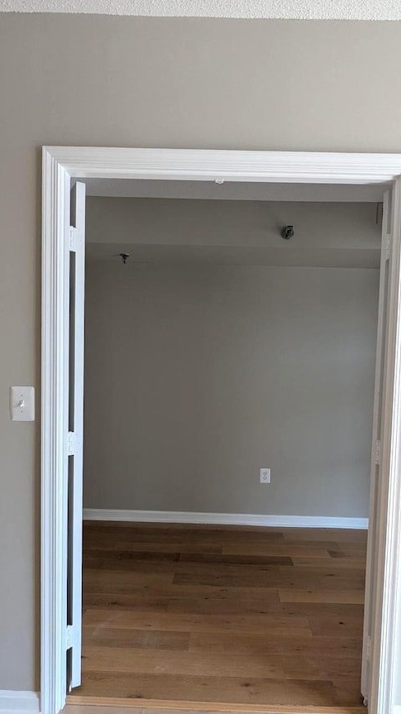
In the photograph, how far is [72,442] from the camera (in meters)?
2.10

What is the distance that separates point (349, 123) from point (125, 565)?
290cm

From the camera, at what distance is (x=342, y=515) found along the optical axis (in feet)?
14.0

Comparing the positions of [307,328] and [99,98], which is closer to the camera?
[99,98]

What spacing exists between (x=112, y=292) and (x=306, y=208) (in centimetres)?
174

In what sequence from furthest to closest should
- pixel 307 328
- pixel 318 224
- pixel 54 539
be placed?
pixel 307 328 → pixel 318 224 → pixel 54 539

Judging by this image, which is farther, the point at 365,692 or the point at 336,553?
the point at 336,553

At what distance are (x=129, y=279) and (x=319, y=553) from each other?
2.64 meters

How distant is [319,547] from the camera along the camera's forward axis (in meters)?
3.82

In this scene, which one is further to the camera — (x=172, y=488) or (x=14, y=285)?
(x=172, y=488)

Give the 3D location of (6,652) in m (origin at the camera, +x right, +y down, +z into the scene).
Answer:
(-0.76, 1.15, 1.98)

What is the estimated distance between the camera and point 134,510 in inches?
172

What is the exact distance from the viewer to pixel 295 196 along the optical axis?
2651 mm

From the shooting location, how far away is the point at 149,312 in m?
4.37

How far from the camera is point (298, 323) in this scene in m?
4.30

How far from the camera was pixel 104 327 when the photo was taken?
440 cm

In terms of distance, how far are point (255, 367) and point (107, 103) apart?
2.64m

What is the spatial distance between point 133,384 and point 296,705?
111 inches

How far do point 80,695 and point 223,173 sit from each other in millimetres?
2152

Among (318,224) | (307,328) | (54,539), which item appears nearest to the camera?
(54,539)

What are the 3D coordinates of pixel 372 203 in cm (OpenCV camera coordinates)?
(114, -101, 348)

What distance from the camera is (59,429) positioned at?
1.99 metres

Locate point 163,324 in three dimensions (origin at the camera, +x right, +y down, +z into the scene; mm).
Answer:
(-306, -260, 4369)
